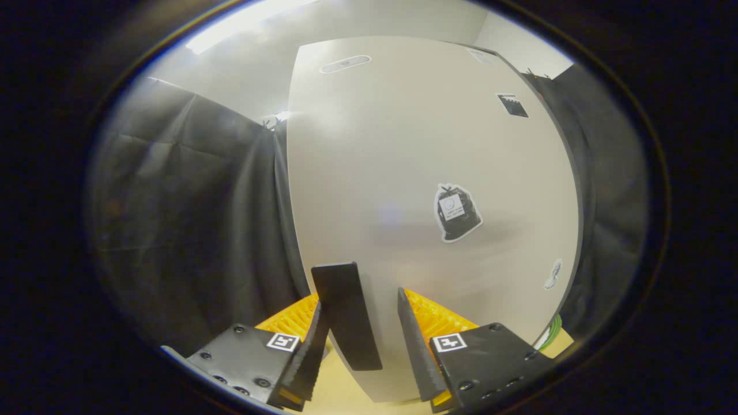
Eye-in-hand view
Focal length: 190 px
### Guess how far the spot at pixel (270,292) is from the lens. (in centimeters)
Close to 68.7 centimetres.

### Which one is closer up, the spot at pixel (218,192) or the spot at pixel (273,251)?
The spot at pixel (218,192) is the nearer one.

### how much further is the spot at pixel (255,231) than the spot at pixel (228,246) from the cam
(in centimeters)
My estimate is 12.8 centimetres.

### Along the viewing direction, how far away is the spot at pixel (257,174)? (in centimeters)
Looks like 77.3 centimetres.

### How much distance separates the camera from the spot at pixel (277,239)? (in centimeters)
It's roughly 78.1 centimetres from the lens.

